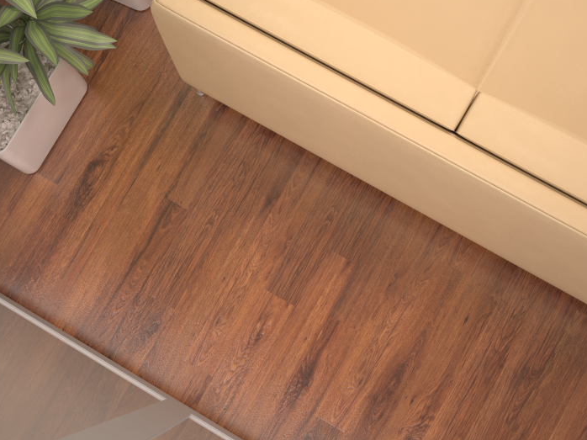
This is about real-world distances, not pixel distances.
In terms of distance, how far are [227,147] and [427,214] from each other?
2.59 ft

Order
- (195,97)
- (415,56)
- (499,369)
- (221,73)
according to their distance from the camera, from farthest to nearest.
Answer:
(195,97)
(499,369)
(221,73)
(415,56)

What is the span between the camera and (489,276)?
8.81 ft

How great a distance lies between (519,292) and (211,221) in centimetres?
114

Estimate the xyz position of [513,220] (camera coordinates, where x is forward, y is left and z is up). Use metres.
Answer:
(2.08, -0.61, 0.00)

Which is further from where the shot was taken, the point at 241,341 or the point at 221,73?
the point at 241,341

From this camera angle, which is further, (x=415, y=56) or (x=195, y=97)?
(x=195, y=97)

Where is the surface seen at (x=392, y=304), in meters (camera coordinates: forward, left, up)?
(2.68, -0.36, -0.30)

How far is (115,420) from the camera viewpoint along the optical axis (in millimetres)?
1814

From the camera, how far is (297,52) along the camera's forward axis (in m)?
2.01

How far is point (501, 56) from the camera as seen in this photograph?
241 cm

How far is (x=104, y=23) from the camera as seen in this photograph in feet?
9.44

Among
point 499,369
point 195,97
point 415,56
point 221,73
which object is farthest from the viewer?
point 195,97

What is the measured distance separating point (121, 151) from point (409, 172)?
3.83ft

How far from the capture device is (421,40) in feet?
7.90

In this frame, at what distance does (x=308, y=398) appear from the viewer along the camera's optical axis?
2626mm

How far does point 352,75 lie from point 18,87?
4.03ft

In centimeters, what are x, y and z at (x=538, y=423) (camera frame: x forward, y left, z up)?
(260, -86, -71)

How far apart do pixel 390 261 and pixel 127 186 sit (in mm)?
1015

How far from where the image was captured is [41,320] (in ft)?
8.55

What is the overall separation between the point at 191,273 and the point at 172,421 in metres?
0.66

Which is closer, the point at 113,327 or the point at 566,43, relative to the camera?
the point at 566,43

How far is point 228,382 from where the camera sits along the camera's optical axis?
2641 millimetres
